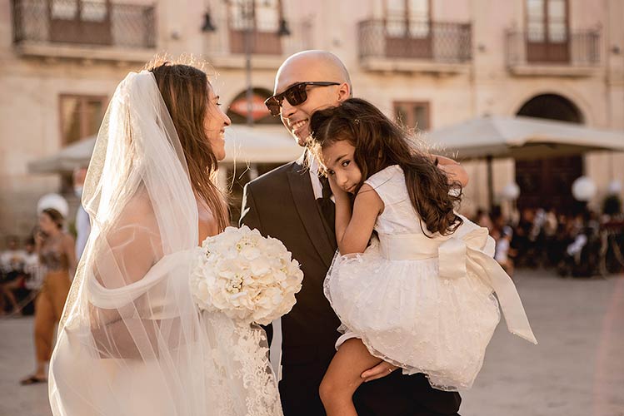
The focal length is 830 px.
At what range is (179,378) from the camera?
277cm

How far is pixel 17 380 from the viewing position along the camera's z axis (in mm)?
8009

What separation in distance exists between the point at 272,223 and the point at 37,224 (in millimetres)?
16804

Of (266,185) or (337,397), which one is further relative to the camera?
(266,185)

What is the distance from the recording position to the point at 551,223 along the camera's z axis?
18.3 m

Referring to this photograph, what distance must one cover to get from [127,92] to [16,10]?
1761 centimetres

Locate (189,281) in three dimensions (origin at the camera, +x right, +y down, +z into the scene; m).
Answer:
(-0.40, 0.24, 2.75)

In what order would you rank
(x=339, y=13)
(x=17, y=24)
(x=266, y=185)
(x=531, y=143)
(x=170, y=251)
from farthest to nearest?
(x=339, y=13) > (x=17, y=24) > (x=531, y=143) > (x=266, y=185) > (x=170, y=251)

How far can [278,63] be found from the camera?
21.5m

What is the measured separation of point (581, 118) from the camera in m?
24.8

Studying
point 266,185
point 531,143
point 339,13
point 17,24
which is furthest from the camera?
point 339,13

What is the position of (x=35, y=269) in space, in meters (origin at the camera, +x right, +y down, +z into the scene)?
(-4.50, 1.01, 13.55)

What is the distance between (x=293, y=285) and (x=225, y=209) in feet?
1.84

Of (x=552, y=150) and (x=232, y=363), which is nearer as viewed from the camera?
(x=232, y=363)

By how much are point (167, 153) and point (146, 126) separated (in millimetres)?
121

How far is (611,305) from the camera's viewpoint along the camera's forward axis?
11.3 m

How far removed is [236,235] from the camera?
108 inches

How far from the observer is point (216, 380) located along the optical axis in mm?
2811

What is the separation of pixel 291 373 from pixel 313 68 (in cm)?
126

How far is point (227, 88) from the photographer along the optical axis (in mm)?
21501

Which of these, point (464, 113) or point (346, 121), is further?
point (464, 113)

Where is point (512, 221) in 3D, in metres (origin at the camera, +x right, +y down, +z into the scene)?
(4.55, 0.31, 18.84)

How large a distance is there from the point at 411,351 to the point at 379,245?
0.43 meters
